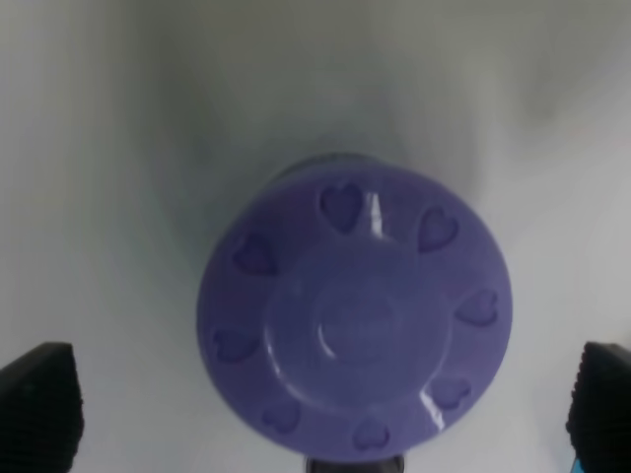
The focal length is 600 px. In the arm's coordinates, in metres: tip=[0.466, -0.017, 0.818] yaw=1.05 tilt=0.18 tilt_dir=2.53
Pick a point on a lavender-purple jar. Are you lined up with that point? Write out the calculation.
Lavender-purple jar: at (354, 319)
Spot straight below the gripper: (325, 356)
Gap right in the picture ≈ 0.006 m
Gap up in the picture ≈ 0.008 m
Picture right, in the arm's axes = (cos(yaw), sin(yaw)) = (cos(1.05), sin(1.05)) = (0.498, 0.867)
Picture up, in the arm's axes = (-sin(yaw), cos(yaw)) = (-0.867, 0.498)
Move = gap right · picture right + gap up · picture up = 0.006 · (0.498, 0.867) + 0.008 · (-0.867, 0.498) = (-0.004, 0.009) m
Target = tip + move = (0.466, -0.017) + (-0.004, 0.009) = (0.462, -0.008) m
Length of the move = √((-0.004)² + 0.009²) = 0.010 m
Lined up (within 0.02 m)? 0.010 < 0.02, so yes
